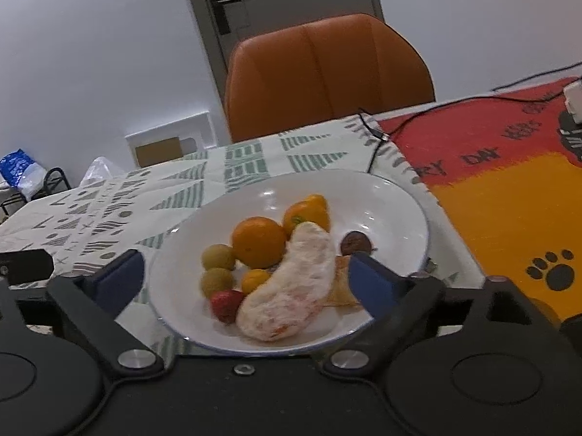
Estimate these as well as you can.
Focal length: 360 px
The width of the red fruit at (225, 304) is 21 millimeters.
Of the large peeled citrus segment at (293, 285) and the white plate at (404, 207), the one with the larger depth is the white plate.
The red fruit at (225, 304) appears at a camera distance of 234 millimeters.
